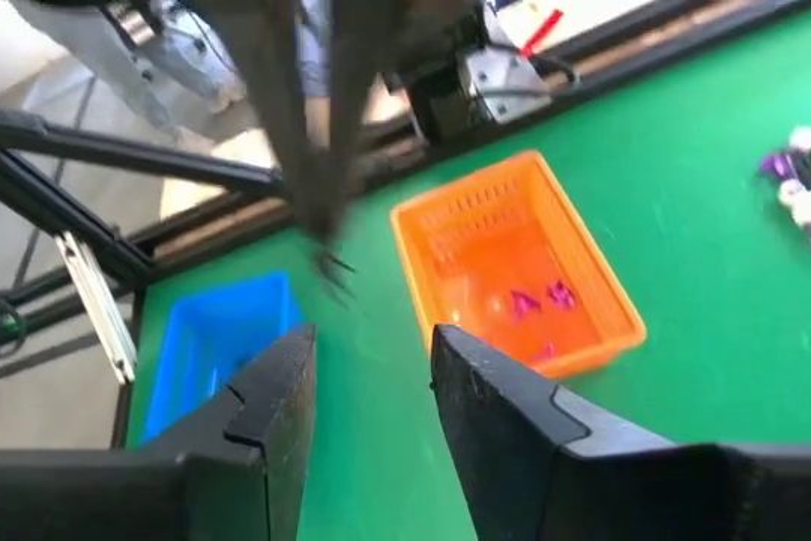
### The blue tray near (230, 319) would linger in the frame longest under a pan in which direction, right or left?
Left

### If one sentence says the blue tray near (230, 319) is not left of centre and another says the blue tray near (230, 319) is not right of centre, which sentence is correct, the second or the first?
The second

